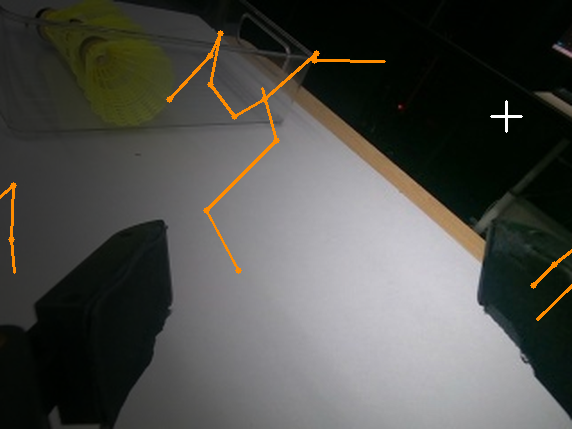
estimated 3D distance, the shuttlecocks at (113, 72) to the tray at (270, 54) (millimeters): 132
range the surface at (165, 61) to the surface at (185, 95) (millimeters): 38
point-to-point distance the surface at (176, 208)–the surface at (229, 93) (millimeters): 129
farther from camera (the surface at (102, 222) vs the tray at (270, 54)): tray at (270, 54)
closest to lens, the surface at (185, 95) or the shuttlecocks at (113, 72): shuttlecocks at (113, 72)
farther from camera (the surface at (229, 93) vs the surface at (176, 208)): surface at (229, 93)
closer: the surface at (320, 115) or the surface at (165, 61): surface at (165, 61)
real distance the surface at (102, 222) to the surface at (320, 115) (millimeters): 366
